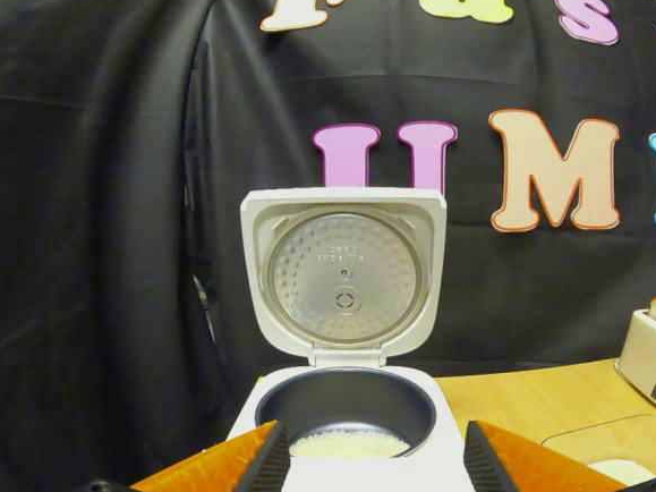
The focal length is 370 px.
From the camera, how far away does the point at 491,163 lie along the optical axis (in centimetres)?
70.2

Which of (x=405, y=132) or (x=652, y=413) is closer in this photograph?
(x=652, y=413)

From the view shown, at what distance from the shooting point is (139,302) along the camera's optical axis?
2.154 feet

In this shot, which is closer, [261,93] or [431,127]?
[431,127]

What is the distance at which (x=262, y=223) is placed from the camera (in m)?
0.415

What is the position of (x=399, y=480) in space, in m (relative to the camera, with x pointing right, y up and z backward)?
(0.046, -0.192, -0.208)

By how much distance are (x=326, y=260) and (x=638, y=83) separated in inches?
37.00

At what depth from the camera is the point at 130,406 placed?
61.4 centimetres

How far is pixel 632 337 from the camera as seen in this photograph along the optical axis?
0.537 metres

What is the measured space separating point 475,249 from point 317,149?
0.432m

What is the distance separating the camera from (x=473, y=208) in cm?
72.6

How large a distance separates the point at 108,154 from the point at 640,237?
3.898 feet

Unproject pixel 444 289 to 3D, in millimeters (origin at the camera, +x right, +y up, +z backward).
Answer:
(258, -109, -767)

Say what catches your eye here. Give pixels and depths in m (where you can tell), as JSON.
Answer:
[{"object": "wooden table", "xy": [527, 397], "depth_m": 0.571}, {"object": "clear shallow container", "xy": [616, 440]}]

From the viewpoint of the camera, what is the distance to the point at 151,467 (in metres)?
0.613

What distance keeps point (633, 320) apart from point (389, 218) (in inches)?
24.23

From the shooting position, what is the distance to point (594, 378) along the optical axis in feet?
1.911
